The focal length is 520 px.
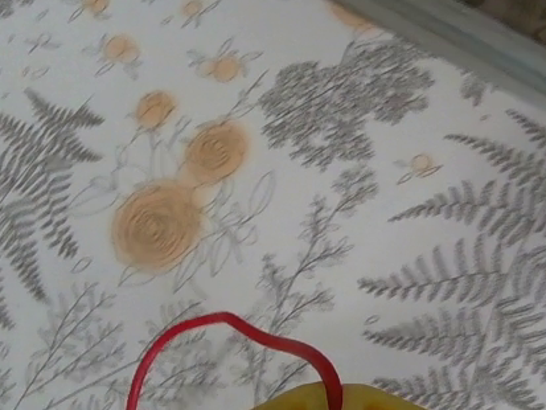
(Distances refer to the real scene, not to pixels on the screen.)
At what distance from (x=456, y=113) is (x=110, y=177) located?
15.6 cm

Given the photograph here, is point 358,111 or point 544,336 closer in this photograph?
point 544,336

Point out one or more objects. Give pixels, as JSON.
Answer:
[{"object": "red cable", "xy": [234, 322]}]

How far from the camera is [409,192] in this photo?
207mm

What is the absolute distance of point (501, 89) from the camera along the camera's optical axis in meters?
0.213

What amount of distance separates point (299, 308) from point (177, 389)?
56 millimetres

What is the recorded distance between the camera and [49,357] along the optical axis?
0.220m

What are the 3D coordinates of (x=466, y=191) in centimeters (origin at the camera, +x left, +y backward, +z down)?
(-7.8, -20.2, -0.6)

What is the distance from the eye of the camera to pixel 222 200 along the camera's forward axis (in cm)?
22.6

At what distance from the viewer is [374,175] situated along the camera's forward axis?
213 mm

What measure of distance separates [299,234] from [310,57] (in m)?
0.085

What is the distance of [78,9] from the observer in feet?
0.920

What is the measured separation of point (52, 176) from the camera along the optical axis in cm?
24.9

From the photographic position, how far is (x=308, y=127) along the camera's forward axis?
0.746 feet

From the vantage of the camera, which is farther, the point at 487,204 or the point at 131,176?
the point at 131,176

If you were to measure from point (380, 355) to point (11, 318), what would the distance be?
15.7 cm

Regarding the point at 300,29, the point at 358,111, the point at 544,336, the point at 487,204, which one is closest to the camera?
the point at 544,336

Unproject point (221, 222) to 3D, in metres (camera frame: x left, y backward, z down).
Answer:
(0.021, -0.222, 0.008)
